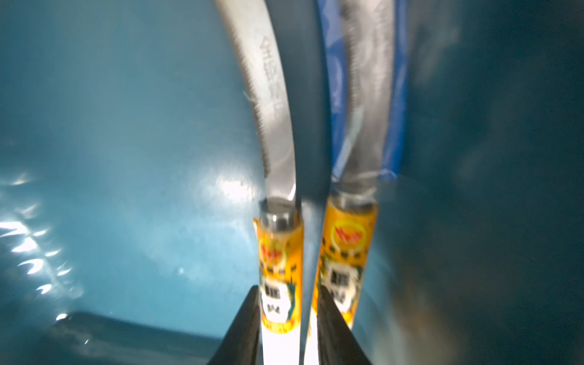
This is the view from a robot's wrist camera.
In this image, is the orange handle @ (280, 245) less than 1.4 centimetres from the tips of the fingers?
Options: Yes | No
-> No
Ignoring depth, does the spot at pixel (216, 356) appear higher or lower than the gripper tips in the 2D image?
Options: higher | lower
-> lower
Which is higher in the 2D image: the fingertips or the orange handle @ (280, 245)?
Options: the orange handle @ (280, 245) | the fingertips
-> the orange handle @ (280, 245)
